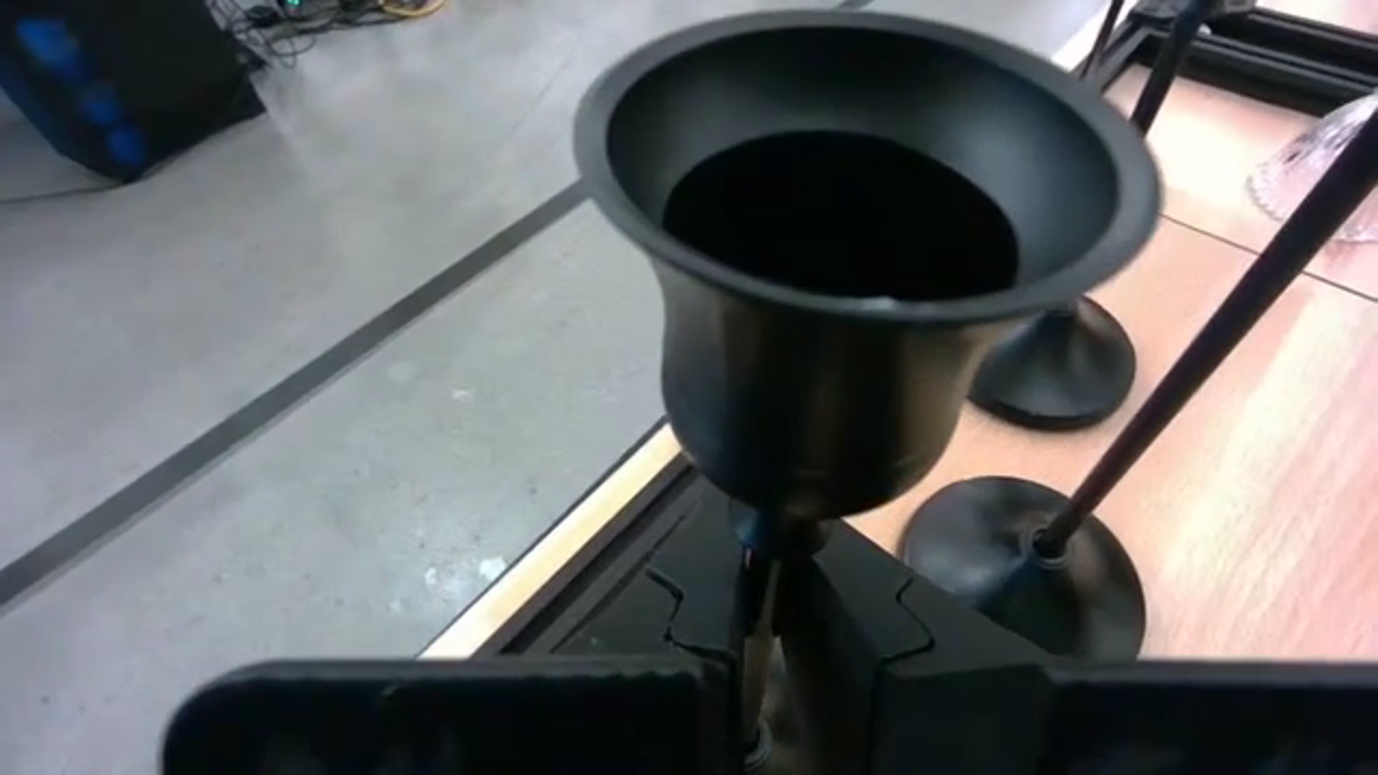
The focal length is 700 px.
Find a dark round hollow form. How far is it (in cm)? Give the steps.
Position in the image: (830, 153)
Opposite edges: (661, 381), (989, 40)
Size in pixels = sqrt((989 - 661)^2 + (381 - 40)^2) = 473 px
Physical size: about 5.0 cm
Depth = focal length * physical size / size in pixels = 700 * 5.0 / 473 = 7.4 cm
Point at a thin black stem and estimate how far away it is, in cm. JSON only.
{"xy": [1146, 429], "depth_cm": 13.0}
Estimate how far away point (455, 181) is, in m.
1.800
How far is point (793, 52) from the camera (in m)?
0.076
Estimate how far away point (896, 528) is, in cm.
21.0
